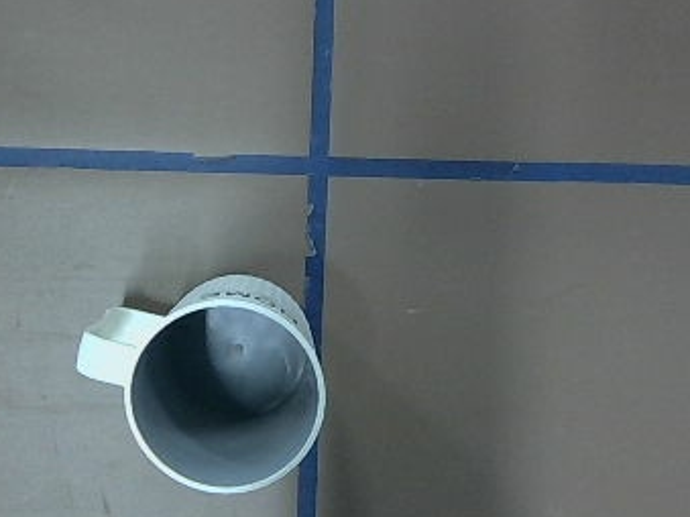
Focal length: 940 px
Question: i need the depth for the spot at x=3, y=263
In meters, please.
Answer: 0.476 m.

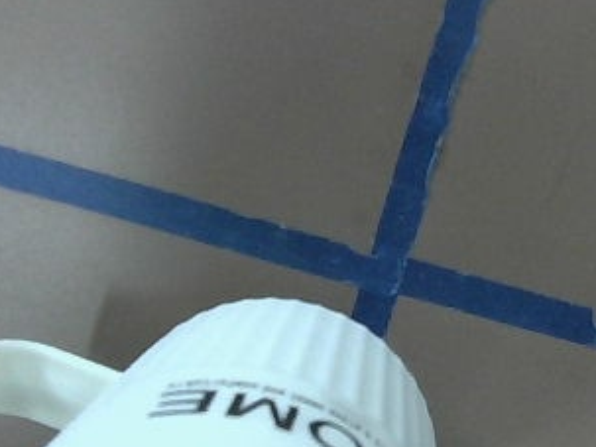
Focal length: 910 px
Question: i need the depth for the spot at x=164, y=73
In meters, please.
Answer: 0.221 m.

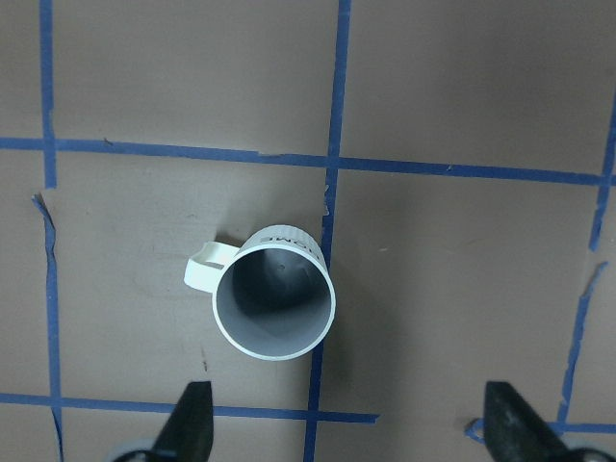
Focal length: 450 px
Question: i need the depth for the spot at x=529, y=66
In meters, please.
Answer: 0.341 m.

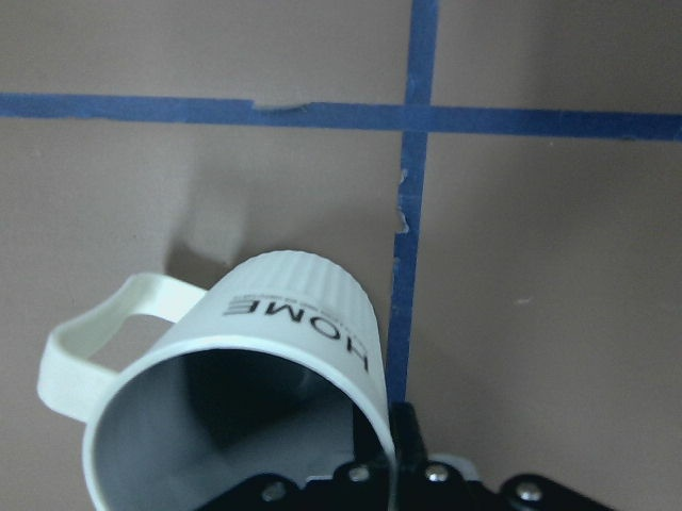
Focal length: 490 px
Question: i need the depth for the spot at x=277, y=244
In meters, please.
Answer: 0.213 m.

